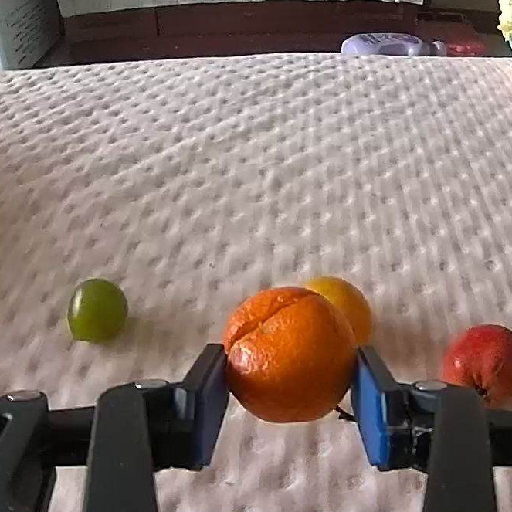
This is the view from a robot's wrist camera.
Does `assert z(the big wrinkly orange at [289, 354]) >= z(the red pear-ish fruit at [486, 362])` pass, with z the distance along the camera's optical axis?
No.
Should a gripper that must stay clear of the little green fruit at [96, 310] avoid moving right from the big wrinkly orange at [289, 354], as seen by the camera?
No.
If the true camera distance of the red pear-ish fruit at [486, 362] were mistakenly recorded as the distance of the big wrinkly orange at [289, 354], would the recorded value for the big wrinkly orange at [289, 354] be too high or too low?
Too high.
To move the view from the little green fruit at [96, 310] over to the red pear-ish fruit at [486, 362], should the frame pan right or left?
Right.
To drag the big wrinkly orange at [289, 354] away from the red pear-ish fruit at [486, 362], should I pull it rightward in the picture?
No.
